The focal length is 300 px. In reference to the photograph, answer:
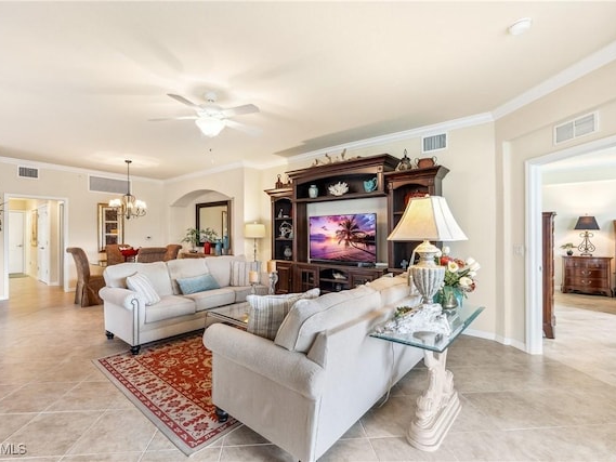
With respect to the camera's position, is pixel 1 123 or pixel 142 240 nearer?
pixel 1 123

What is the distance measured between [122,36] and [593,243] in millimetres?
8315

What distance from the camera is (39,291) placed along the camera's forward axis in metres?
6.32

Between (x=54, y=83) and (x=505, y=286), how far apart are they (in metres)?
5.18

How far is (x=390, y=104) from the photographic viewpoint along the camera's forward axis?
3.42 meters

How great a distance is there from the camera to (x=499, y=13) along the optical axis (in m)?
2.02

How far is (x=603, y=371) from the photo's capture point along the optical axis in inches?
114

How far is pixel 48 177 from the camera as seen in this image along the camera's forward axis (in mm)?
6036

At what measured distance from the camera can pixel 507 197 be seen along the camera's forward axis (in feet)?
11.8

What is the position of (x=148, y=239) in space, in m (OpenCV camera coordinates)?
(-4.14, 0.22, 7.67)

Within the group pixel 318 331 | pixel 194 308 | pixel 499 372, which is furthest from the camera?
pixel 194 308

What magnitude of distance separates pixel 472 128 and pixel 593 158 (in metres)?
3.71

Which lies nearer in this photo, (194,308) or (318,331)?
(318,331)

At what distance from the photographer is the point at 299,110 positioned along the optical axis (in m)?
3.53

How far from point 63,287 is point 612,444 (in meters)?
8.65

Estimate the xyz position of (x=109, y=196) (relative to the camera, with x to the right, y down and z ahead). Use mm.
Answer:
(-4692, -819, 6964)

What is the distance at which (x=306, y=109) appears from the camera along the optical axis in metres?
3.51

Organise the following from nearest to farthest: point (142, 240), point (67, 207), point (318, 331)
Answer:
point (318, 331), point (67, 207), point (142, 240)

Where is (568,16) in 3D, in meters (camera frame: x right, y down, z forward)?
(1.73, -1.43, 2.07)

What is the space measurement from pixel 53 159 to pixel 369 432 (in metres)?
7.00

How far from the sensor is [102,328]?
3.93 meters

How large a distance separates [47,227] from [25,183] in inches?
90.9

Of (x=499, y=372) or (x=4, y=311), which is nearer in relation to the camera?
(x=499, y=372)
